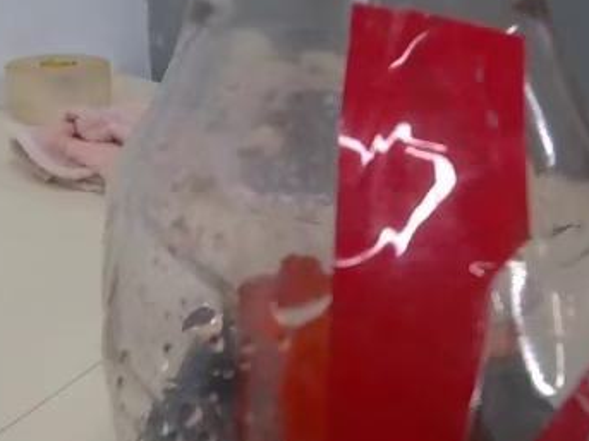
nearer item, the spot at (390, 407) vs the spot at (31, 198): spot at (390, 407)
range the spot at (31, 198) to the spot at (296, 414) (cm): 43
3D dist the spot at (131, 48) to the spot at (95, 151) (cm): 39
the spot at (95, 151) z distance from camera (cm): 49
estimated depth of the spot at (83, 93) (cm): 65
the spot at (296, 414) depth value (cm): 6
